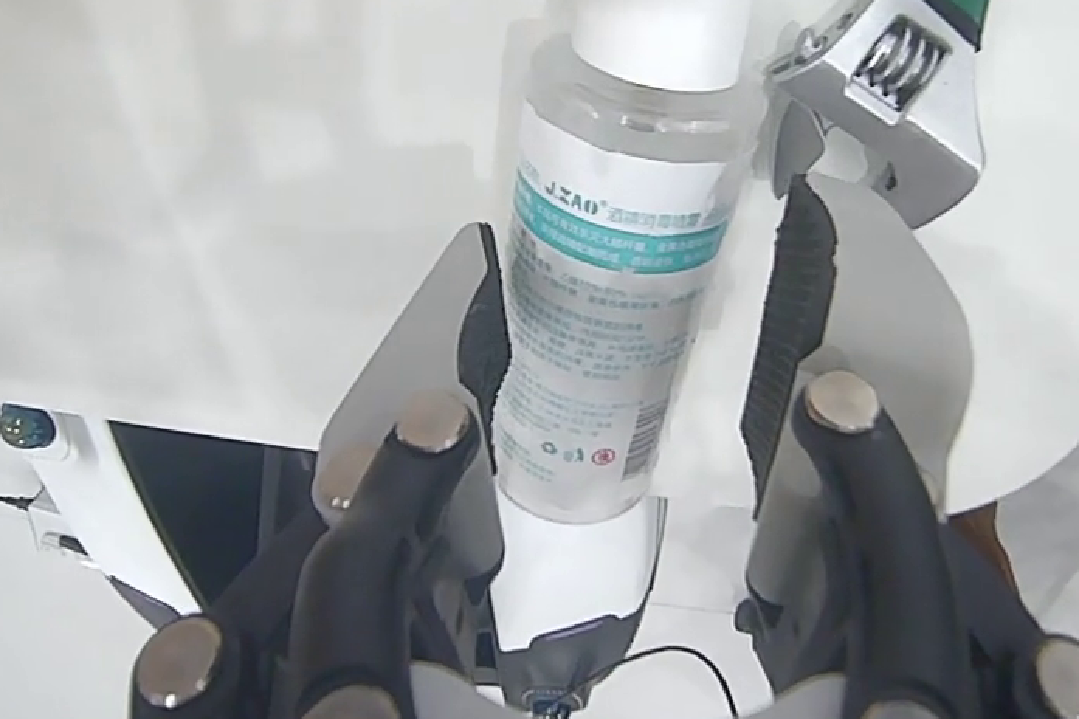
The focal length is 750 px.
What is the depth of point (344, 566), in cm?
6.9
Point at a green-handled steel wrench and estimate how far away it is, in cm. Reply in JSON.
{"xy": [890, 68], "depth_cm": 12.8}
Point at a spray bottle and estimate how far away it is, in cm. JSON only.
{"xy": [642, 115], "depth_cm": 11.1}
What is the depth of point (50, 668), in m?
1.491
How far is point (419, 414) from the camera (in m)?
0.088
